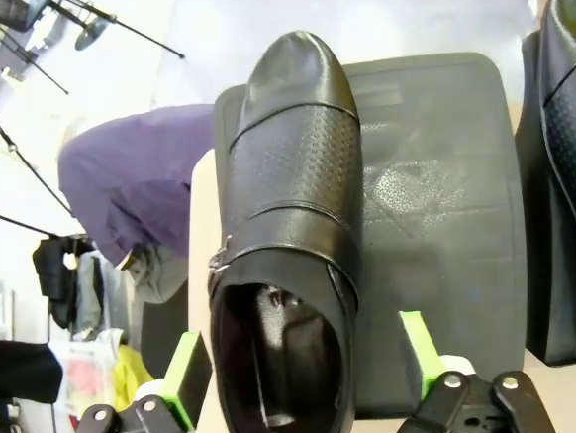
Query: How far does the camera sit from the spot at column 391, row 12 in millimetres? Roughly is fine. Reply in plain English.
Result: The spot at column 391, row 12 lies at roughly 1427 mm from the camera.
Query: The spot at column 48, row 246 and the spot at column 370, row 138: which of them is farther from the lens? Reply in plain English.
Result: Comparing how far the spot at column 48, row 246 and the spot at column 370, row 138 are from the camera, the farther is the spot at column 48, row 246.
Query: What distance is there between the spot at column 348, row 284 and the spot at column 534, row 164 in millimetres? Roughly is fine. Reply in plain English.
Result: Measured point to point, the spot at column 348, row 284 and the spot at column 534, row 164 are 178 mm apart.
Query: Say how far the spot at column 24, row 29 is from the spot at column 80, row 157. Give it in millimetres. Roughly is fine. Reply in plain English.
Result: distance from the spot at column 24, row 29 to the spot at column 80, row 157 is roughly 2212 mm
Query: Measured from the camera, is the spot at column 24, row 29 farther than the spot at column 534, row 164?
Result: Yes.
Query: Any idea how far the spot at column 391, row 12 is from the spot at column 370, row 138 in millimetres? Roughly is fine. Reply in plain English.
Result: The vector from the spot at column 391, row 12 to the spot at column 370, row 138 has a length of 1547 mm.
Query: Which one's nearer, the spot at column 80, row 157 or the spot at column 348, row 284? Reply in plain English.
Result: Checking the spot at column 80, row 157 against the spot at column 348, row 284, the one with less depth is the spot at column 348, row 284.
